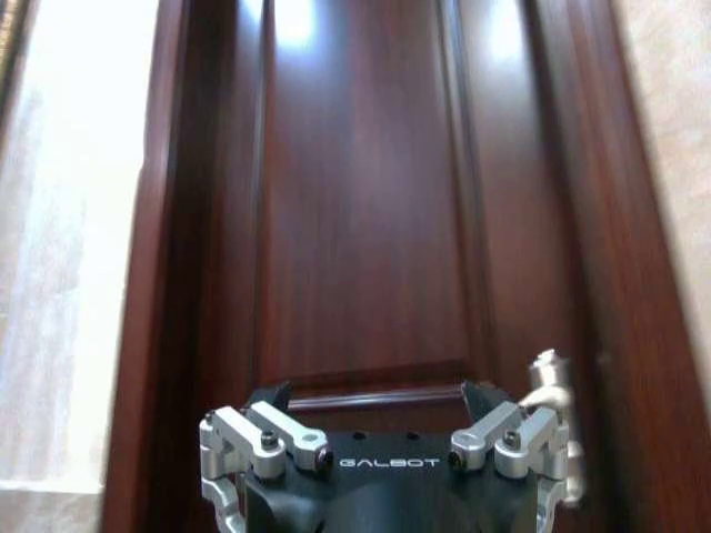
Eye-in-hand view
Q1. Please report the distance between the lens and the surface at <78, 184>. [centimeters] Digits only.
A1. 87.7

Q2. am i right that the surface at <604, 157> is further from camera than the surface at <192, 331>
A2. No.

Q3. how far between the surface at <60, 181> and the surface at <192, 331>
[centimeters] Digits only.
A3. 54.1

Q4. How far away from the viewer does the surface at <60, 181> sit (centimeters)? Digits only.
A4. 90.6

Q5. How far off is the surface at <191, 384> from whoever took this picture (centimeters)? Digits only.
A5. 67.9

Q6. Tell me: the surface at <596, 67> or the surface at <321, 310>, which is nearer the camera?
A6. surface at <596, 67>

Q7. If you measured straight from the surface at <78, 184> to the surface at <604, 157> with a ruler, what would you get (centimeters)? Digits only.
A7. 107.0

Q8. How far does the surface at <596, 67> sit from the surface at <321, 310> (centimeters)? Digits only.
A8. 47.1

